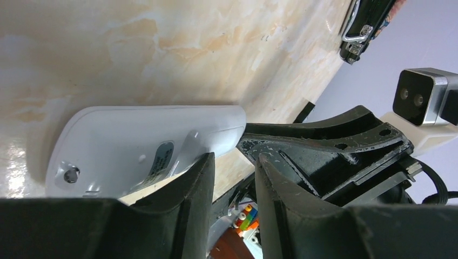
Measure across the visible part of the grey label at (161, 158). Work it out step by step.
Physical span: about 1.9 cm
Edge pixels: (155, 177), (168, 141)
Apparent span = sqrt((168 - 155)^2 + (177 - 141)^2) = 38 px
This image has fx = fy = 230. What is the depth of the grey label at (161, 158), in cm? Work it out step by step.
Depth = focal length * physical span / apparent span = 230 * 1.9 / 38 = 11.5 cm
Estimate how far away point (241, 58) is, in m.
0.156
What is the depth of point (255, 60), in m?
0.177
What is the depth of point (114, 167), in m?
0.090
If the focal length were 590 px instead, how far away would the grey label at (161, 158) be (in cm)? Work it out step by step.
Depth = focal length * physical span / apparent span = 590 * 1.9 / 38 = 29.5 cm
